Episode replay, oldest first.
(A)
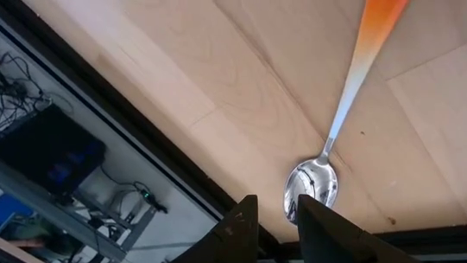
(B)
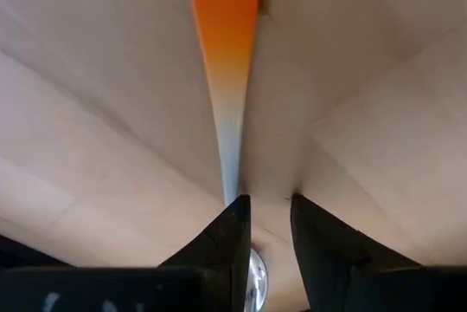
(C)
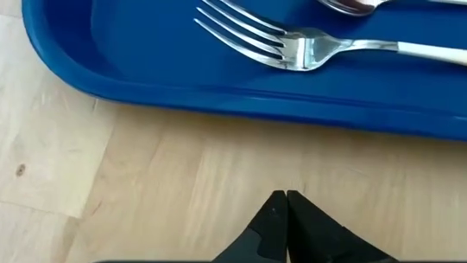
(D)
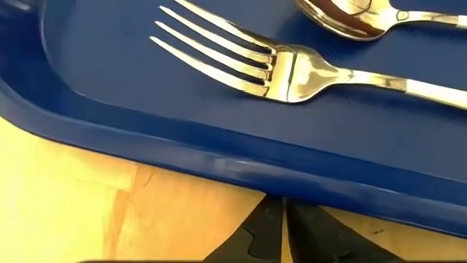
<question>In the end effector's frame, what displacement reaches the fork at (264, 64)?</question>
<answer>The fingertips need to go 0.7 centimetres left, 5.2 centimetres up and 3.1 centimetres forward.</answer>
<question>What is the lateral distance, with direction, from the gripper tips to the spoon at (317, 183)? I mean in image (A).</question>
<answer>It's 2.5 centimetres right.</answer>
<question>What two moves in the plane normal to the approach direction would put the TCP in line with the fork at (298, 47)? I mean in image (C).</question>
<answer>That's 1.0 centimetres right and 6.0 centimetres up.</answer>
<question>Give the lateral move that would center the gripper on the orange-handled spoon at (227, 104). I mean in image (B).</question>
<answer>It's 1.6 centimetres left.</answer>
